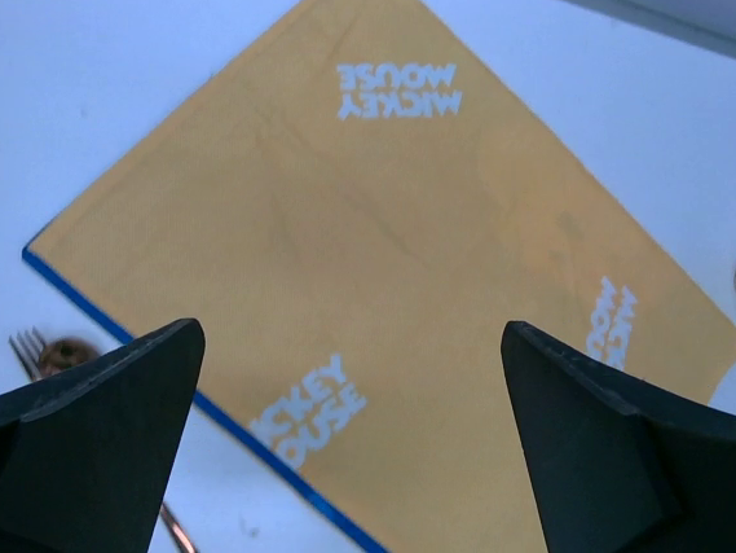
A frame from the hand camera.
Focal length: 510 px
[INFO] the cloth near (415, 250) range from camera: 0.459m.
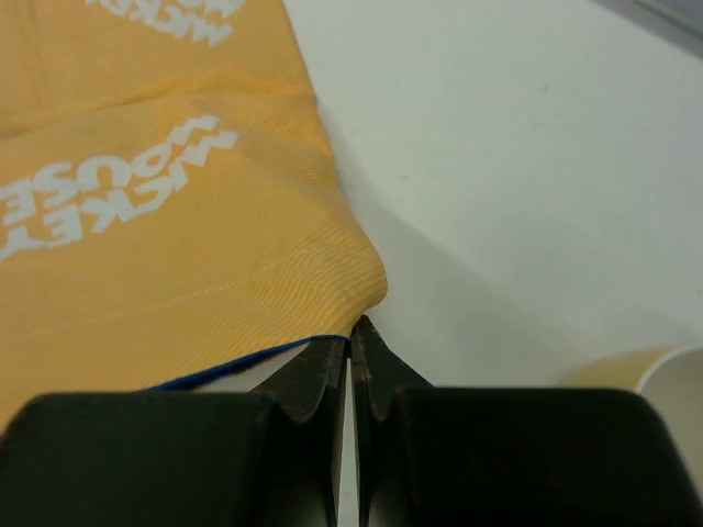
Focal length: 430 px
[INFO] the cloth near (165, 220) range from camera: 0.235m.
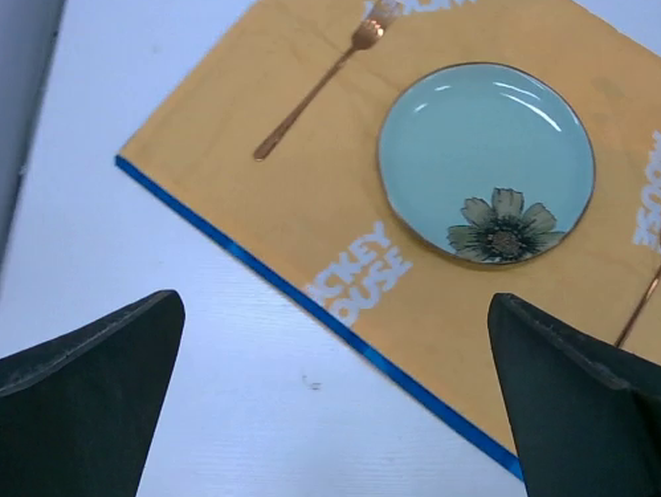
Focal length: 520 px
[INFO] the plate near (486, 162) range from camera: 0.475m.
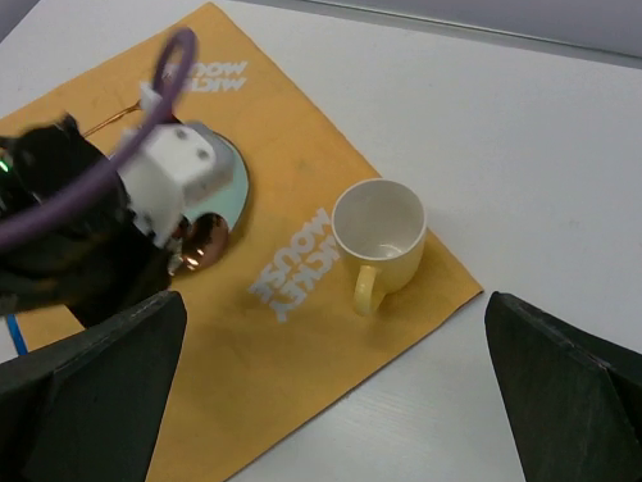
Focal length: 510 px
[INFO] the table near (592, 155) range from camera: 0.536m.
